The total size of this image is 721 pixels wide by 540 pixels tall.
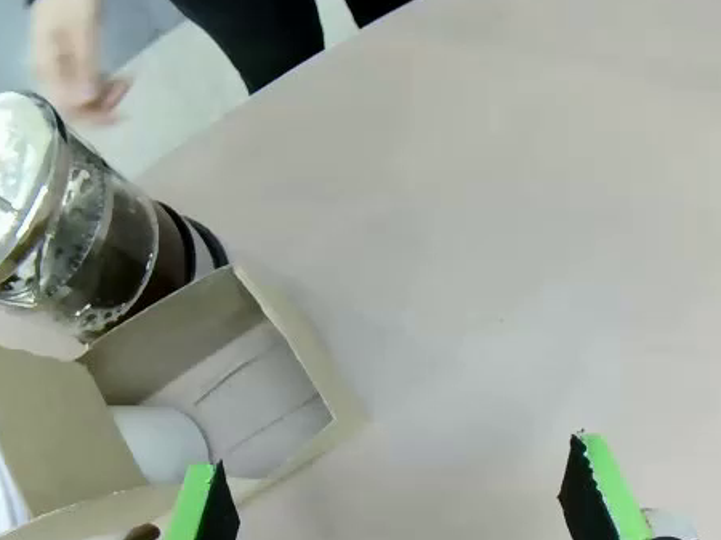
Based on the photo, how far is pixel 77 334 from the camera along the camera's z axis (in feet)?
0.905

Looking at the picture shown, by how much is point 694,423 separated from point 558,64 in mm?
241

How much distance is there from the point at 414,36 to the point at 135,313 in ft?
0.851

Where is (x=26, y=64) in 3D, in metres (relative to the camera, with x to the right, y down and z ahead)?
(-1.150, -0.733, 1.710)

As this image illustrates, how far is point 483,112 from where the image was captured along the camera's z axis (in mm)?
357

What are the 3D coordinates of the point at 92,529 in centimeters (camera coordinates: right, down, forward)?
(-9.5, 8.9, 17.5)

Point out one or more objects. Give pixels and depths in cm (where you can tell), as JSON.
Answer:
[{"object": "glass jug", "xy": [29, 223]}, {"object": "carrier", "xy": [12, 425], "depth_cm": 16.9}, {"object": "white cup", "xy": [172, 436], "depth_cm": 29.4}]

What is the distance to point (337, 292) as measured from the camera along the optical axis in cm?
33.6

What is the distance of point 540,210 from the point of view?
33.1 cm

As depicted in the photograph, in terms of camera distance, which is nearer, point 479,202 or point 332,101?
point 479,202

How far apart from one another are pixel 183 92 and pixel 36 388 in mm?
1481

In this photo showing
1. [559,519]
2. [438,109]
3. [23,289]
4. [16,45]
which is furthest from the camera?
[16,45]

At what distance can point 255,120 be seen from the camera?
38.2 centimetres

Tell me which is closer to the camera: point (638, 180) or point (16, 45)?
point (638, 180)

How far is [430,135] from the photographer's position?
0.358m

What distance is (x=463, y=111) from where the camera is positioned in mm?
359

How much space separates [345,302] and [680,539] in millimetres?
257

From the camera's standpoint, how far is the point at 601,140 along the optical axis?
0.338 meters
